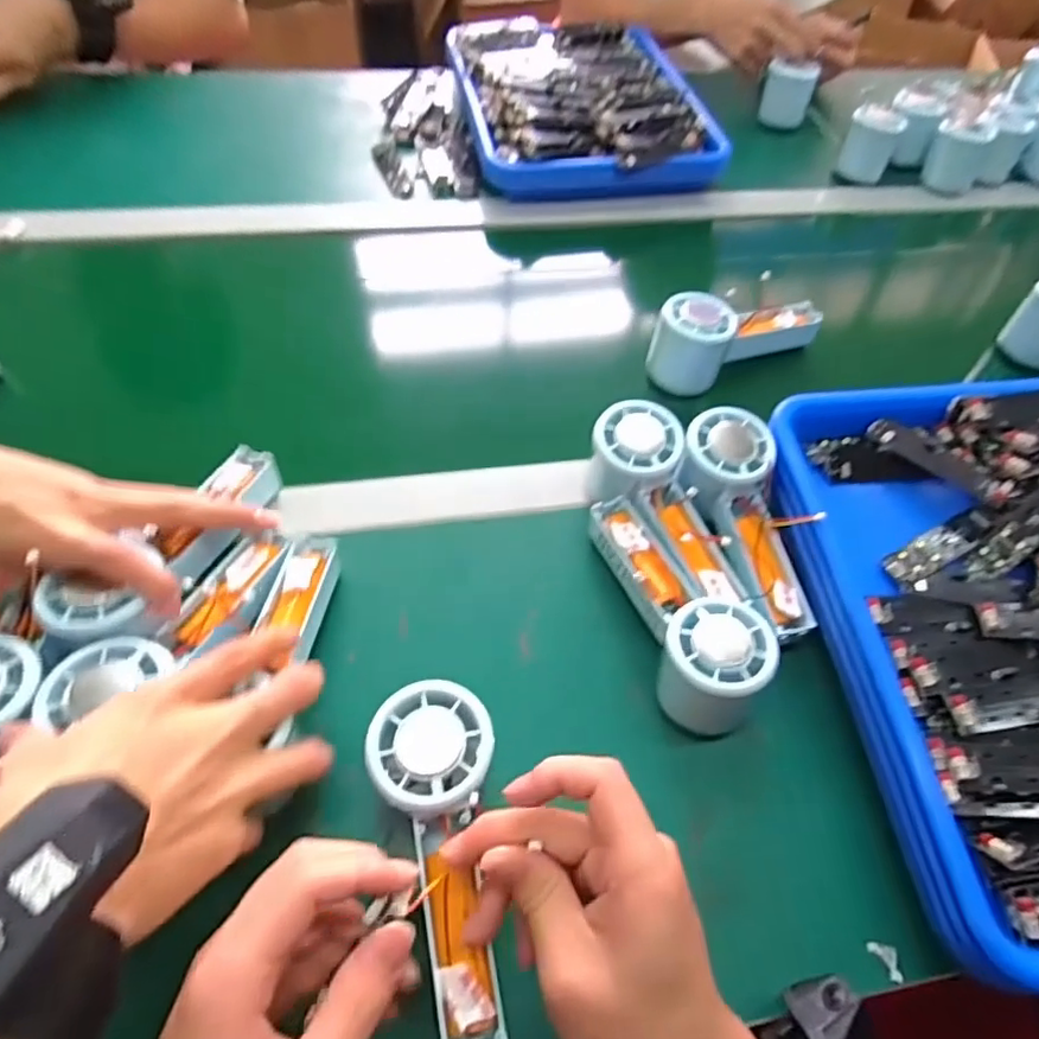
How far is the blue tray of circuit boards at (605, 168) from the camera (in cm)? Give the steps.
Edges: (471, 146), (724, 131)
Physical span ≈ 27.9 cm
Apparent span = √((724 − 471)² + (146 − 131)²) = 253 px
Focal length ≈ 680 px
Depth = focal length × physical span / apparent span = 680 × 27.9 / 253 = 75.0 cm
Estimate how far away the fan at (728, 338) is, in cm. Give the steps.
Edges: (654, 325), (812, 341)
Physical span ≈ 12.9 cm
Apparent span = √((812 − 654)² + (341 − 325)²) = 159 px
Depth = focal length × physical span / apparent span = 680 × 12.9 / 159 = 55.2 cm
